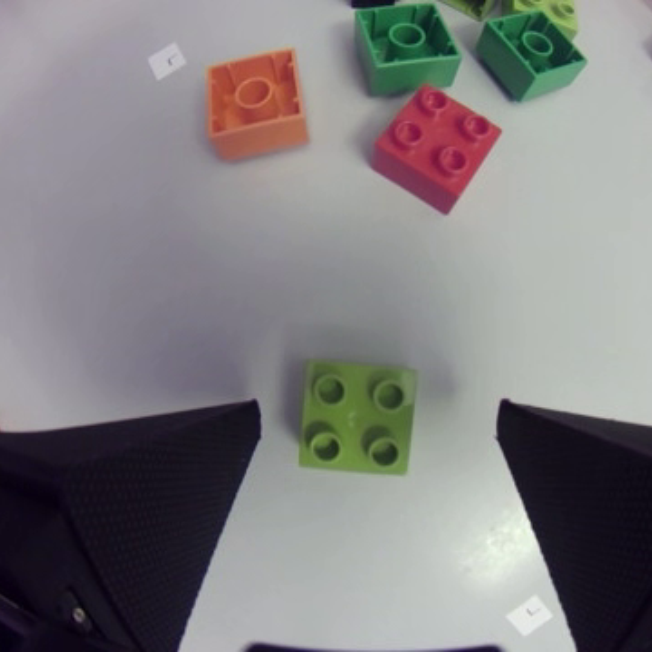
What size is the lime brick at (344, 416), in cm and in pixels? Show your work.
Actual span ~ 3.1 cm
Endpoints: (302, 413), (412, 421)
Span in the image = sqrt((412 - 302)**2 + (421 - 413)**2) = 110 px
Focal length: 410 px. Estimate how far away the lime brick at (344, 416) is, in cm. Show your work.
Depth = focal length * actual span / span in the image = 410 * 3.1 / 110 = 11.6 cm
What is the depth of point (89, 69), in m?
0.138
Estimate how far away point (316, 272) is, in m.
0.135
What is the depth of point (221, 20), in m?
0.145
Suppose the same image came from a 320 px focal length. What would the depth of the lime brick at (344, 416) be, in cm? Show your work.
Depth = focal length * actual span / span in the image = 320 * 3.1 / 110 = 9.0 cm
